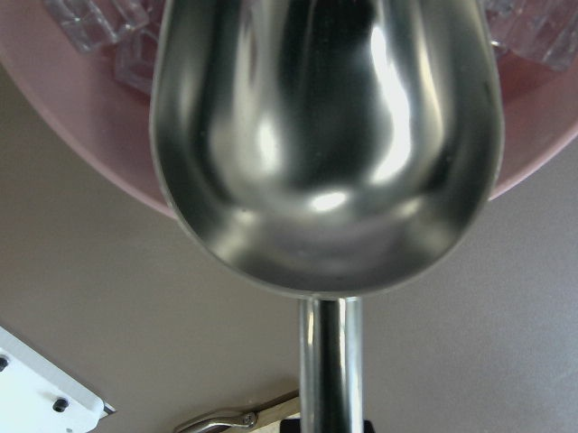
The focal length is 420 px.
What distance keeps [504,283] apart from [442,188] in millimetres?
204

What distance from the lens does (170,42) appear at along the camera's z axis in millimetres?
109

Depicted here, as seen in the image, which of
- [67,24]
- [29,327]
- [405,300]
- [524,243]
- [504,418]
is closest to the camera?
[67,24]

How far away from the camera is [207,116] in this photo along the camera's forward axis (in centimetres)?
11.5

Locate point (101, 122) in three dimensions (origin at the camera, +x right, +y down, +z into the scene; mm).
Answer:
(-71, -35, 156)

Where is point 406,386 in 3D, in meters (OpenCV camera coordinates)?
(0.095, 0.139, 0.338)

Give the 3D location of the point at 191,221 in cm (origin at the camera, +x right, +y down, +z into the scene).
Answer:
(-2.7, 0.2, 11.3)

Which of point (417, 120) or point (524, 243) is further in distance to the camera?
point (524, 243)

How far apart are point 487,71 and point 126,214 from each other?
22.5cm

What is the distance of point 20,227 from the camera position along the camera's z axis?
0.278 m

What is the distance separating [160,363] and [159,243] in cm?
12.0

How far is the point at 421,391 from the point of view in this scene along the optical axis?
0.340 metres

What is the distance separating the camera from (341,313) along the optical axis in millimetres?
110

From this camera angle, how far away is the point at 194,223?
0.372 ft

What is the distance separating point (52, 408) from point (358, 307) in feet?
1.109

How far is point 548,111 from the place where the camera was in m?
0.145

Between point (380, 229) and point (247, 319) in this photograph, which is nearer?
point (380, 229)

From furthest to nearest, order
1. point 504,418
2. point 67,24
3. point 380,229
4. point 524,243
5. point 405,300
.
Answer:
point 504,418
point 405,300
point 524,243
point 67,24
point 380,229

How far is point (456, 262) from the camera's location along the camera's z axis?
0.901 feet

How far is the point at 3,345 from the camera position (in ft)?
1.046

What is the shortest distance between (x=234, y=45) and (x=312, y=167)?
40 millimetres

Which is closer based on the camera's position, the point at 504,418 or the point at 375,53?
the point at 375,53

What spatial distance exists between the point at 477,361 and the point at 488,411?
65 mm
